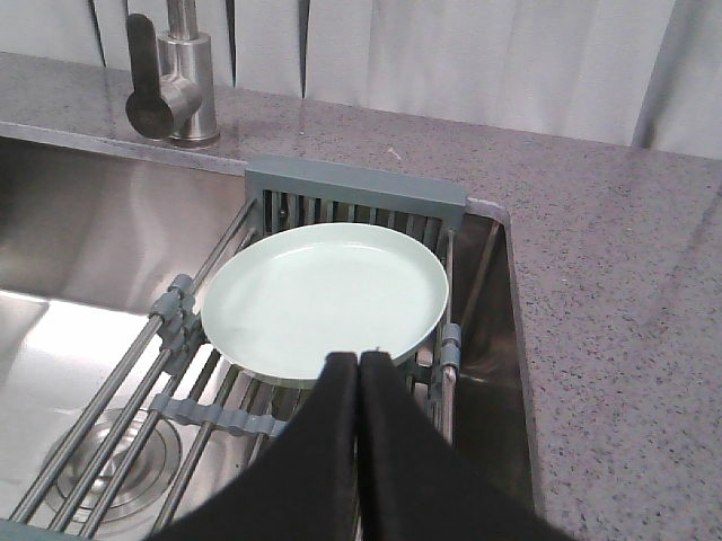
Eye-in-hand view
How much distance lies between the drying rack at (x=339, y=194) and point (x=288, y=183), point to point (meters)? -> Somewhere around 0.046 meters.
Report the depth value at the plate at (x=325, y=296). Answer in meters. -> 0.440 meters, roughly.
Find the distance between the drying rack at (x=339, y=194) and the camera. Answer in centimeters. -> Looks like 48.5 centimeters.
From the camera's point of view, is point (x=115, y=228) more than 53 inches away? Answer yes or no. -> no
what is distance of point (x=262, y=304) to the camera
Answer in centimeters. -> Roughly 43.2 centimeters from the viewpoint.
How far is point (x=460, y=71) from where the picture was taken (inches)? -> Roughly 23.4 inches.
